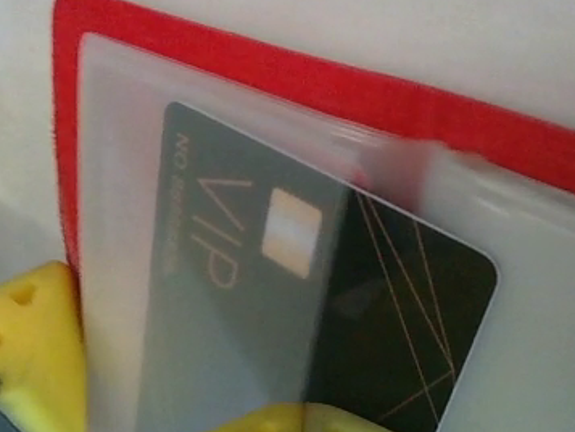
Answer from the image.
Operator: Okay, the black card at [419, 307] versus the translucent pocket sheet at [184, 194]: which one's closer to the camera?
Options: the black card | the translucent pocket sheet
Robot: the black card
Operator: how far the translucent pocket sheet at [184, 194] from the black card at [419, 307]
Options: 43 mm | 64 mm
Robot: 43 mm
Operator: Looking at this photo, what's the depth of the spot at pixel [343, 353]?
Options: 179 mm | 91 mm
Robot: 91 mm
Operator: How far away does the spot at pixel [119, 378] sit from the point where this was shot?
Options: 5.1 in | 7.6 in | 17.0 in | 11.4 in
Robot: 5.1 in
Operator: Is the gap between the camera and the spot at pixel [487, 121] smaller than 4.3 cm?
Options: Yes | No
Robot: No
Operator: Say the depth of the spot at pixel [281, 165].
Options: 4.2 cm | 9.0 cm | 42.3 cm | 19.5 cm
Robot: 9.0 cm
